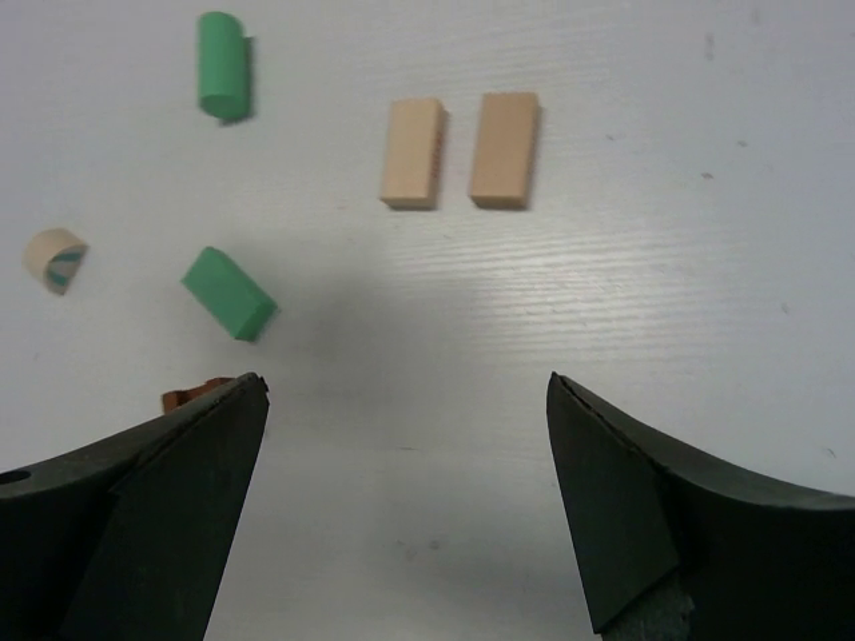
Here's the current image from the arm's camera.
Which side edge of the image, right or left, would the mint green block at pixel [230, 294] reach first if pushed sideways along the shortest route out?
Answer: Left.
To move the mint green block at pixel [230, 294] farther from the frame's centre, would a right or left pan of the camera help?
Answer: Right.
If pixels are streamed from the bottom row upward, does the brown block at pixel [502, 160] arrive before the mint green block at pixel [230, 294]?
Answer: No.
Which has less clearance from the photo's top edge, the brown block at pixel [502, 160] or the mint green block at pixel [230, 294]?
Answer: The brown block.
